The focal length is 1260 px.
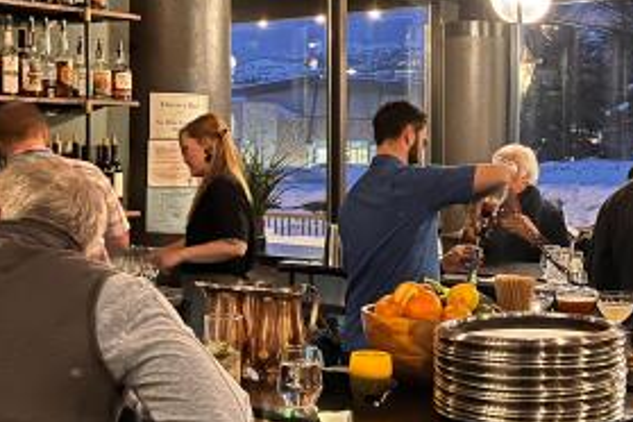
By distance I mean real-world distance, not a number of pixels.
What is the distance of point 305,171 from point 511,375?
6.09m

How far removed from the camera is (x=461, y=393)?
86.6 inches

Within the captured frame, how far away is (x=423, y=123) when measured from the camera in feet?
13.0

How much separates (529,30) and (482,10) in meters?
0.36

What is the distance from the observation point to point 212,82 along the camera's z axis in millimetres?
6112

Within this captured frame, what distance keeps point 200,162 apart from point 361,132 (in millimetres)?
3584

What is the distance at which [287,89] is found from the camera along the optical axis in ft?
27.0

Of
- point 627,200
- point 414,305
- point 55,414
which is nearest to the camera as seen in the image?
point 55,414

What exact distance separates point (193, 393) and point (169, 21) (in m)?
4.25

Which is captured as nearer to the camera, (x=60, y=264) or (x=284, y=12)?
(x=60, y=264)

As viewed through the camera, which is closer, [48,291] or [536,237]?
[48,291]

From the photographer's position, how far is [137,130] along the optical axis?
234 inches

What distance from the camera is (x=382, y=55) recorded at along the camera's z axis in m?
8.57

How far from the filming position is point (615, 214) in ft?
11.2

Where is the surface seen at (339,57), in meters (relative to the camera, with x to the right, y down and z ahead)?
(0.15, -0.98, 8.04)

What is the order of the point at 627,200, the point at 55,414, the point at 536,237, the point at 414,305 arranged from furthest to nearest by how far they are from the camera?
the point at 536,237 → the point at 627,200 → the point at 414,305 → the point at 55,414

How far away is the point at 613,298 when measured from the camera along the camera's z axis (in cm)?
281

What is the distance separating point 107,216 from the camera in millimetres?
2105

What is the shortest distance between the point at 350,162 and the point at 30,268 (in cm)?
637

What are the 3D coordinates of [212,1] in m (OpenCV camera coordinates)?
(-0.50, -1.01, 6.08)

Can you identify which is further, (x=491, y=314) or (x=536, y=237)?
(x=536, y=237)

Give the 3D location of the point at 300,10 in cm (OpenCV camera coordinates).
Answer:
(-10, -128, 805)

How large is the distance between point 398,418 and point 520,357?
0.97 ft
